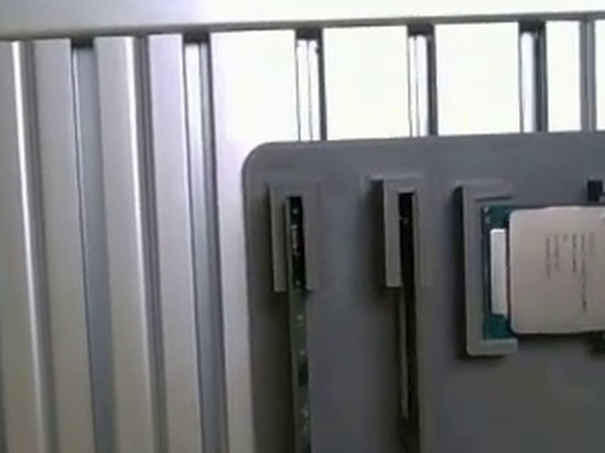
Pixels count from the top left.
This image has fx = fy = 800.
Input: Is pixel column 254, row 5 out past 10 centimeters from the camera?
Output: yes
Input: Estimate the distance that separates pixel column 51, row 246 and pixel column 258, row 11. (in cm)
Output: 11.2
Input: Distance of pixel column 141, row 143 from the lens in cm?
Output: 28.8
Input: Depth estimate for pixel column 51, row 246, please. (in cm)
Output: 28.5
Input: Give me the direct distance from pixel column 254, row 5 to pixel column 321, row 131. (in cm)
Output: 5.0
Input: depth of pixel column 61, row 240
(in cm)
Output: 28.6
Input: For this image, is pixel column 321, row 131 less than 65 centimeters away from the camera?
Output: yes
Input: What is the depth value of pixel column 258, row 11 in cm?
Output: 28.8
